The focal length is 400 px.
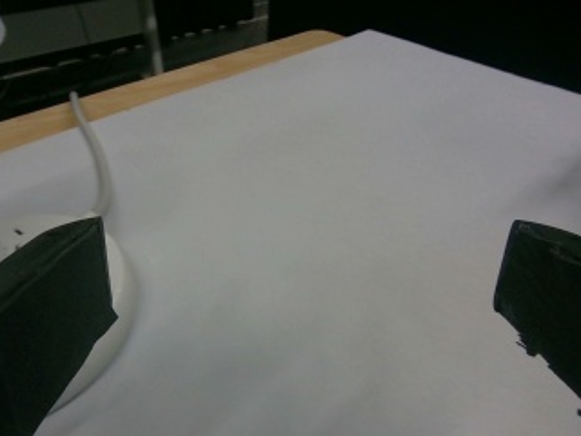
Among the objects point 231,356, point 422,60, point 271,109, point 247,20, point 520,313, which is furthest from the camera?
point 247,20

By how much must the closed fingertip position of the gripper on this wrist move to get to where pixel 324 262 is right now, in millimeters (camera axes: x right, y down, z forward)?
(18, 20, 136)

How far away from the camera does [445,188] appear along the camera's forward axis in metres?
0.317

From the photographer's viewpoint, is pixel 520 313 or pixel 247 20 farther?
pixel 247 20

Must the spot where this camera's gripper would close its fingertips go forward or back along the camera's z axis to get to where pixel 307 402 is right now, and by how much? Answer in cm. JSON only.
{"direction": "forward", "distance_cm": 7.1}

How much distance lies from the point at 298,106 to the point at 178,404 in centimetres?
30.6

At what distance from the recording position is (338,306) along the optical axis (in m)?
0.226

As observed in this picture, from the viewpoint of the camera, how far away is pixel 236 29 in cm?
179.4

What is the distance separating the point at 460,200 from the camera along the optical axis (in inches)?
12.01

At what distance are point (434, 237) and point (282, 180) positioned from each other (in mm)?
118

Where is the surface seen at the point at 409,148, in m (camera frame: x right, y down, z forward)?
(0.105, -0.062, 0.357)

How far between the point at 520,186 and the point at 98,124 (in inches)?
14.42

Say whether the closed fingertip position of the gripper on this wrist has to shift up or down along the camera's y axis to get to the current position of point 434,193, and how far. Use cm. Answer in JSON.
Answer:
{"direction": "up", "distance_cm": 2.6}

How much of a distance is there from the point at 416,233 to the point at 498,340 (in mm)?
84

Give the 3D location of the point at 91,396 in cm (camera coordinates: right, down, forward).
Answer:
(-9.2, 8.3, 17.6)

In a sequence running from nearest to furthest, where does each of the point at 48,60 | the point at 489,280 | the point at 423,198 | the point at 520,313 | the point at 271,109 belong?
the point at 520,313
the point at 489,280
the point at 423,198
the point at 271,109
the point at 48,60

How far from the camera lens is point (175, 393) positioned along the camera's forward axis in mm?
181

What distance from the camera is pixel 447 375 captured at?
0.201 meters

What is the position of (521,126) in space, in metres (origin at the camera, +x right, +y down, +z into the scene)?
(0.224, -0.089, 0.396)

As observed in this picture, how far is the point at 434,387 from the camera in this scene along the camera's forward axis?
0.641 feet

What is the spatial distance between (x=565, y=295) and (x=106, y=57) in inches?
71.65

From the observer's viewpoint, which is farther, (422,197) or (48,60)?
(48,60)

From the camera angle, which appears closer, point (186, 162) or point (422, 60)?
point (186, 162)

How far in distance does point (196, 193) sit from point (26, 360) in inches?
9.33

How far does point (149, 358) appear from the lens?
0.633ft

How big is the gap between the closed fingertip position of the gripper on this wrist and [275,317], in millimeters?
114

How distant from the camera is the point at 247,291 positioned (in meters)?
0.229
